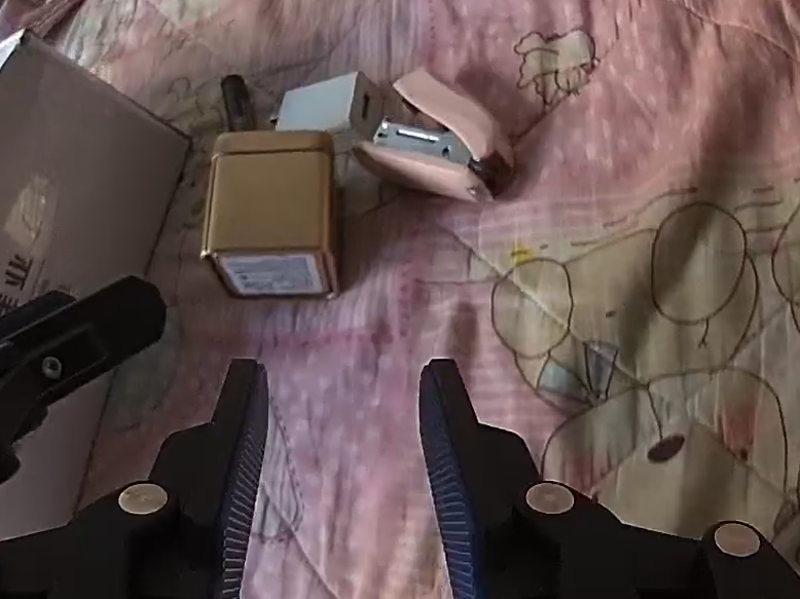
### The box at (269, 208): how wide (inches)? Round it. Reply in plain English.
That'd be about 2 inches.

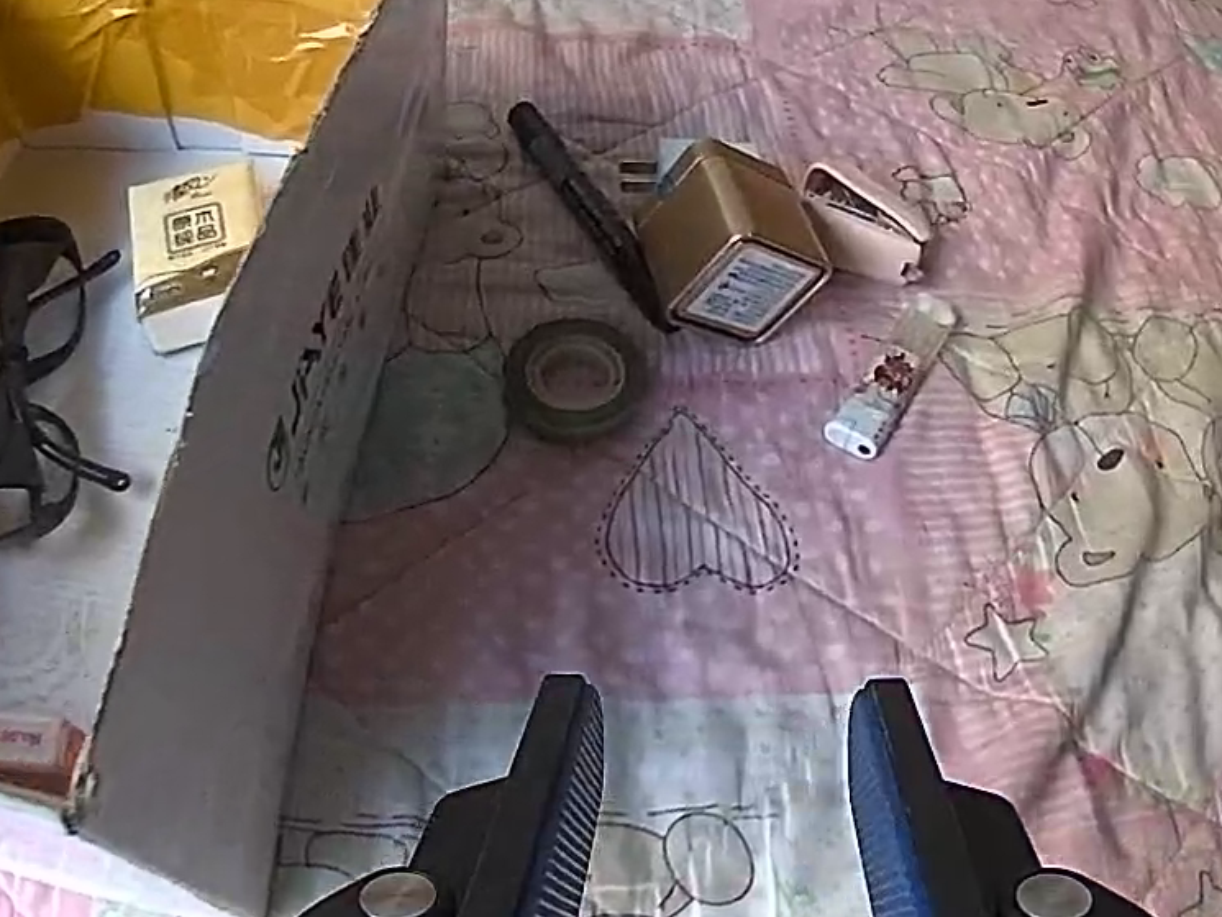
### The green tape roll: how wide (inches)? Round it. Reply in plain English.
That'd be about 2 inches.

